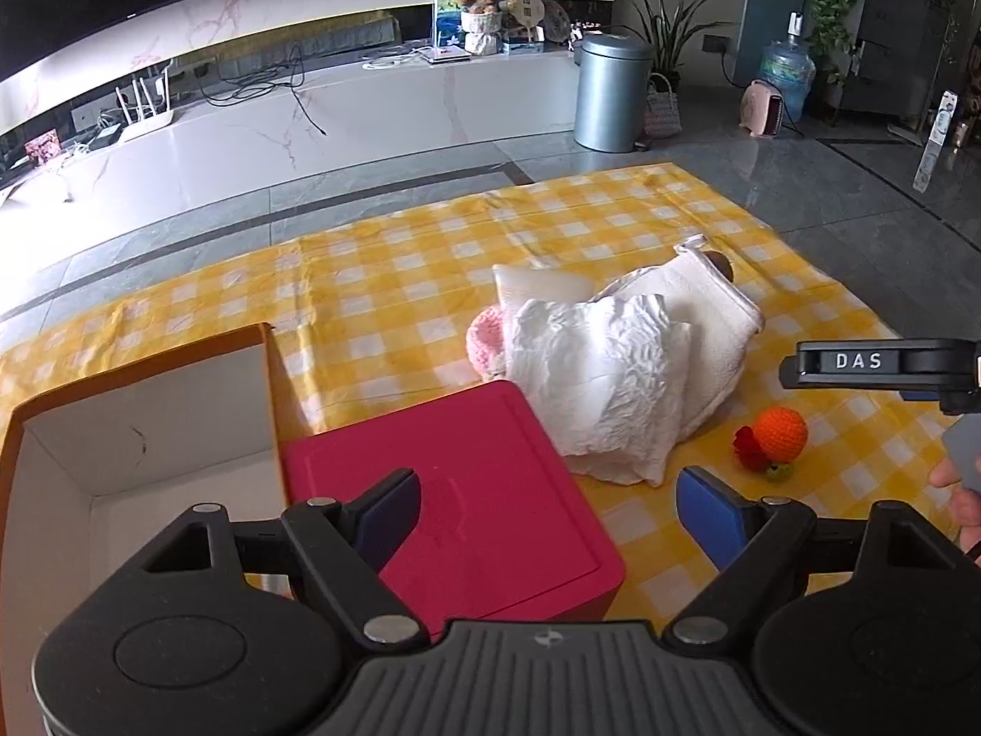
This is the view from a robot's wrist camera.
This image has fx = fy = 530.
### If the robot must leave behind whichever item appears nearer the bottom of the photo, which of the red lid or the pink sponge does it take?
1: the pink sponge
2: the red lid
1

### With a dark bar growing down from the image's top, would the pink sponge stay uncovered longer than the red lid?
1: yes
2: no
2

